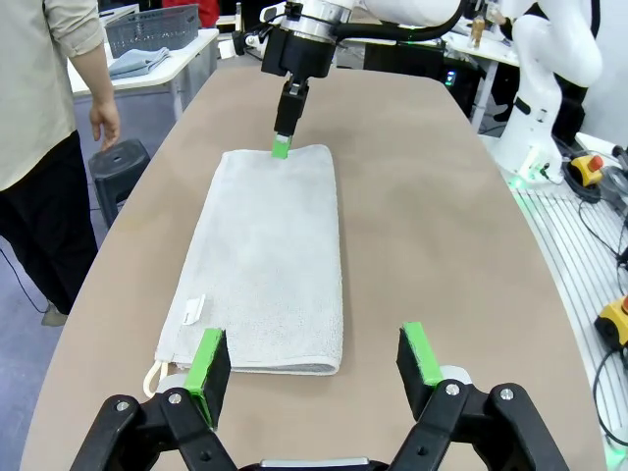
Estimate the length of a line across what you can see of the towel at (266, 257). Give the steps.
True size ≈ 18.0 cm
Edge pixels: (187, 254), (340, 260)
Apparent size = √((340 − 187)² + (260 − 254)²) = 153 px
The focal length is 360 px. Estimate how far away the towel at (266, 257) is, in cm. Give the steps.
Distance = focal length × true size / apparent size = 360 × 18.0 / 153 = 42.4 cm
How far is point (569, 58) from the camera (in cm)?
52.5
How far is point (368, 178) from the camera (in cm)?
52.1
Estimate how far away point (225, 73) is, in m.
0.82
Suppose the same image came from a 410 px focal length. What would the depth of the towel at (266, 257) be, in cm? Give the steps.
Distance = focal length × true size / apparent size = 410 × 18.0 / 153 = 48.2 cm
